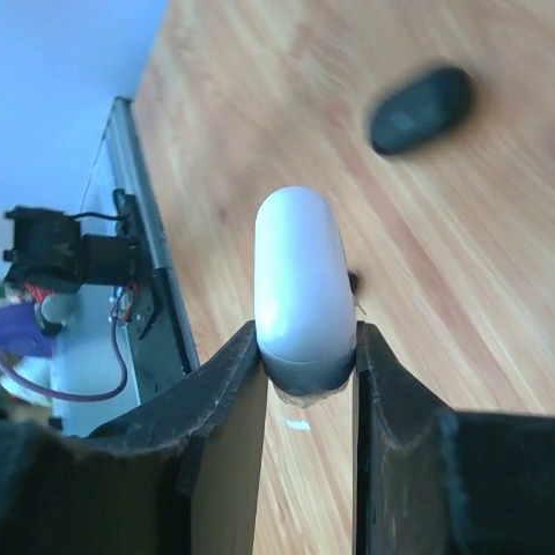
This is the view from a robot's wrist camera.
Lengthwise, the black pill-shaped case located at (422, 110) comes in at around 0.061m.
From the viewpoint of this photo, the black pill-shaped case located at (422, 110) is 0.250m away.
